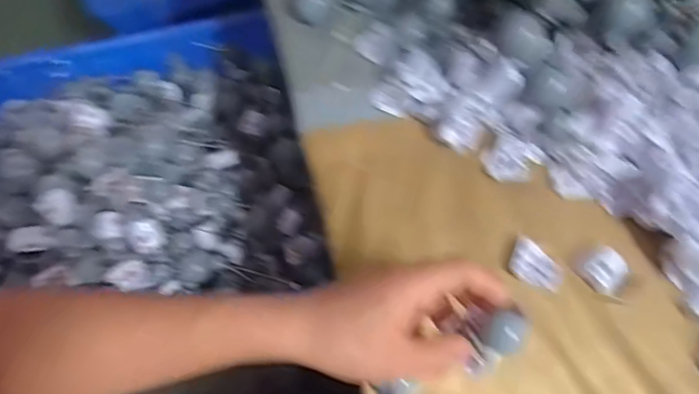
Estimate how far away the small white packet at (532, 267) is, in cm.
36.5
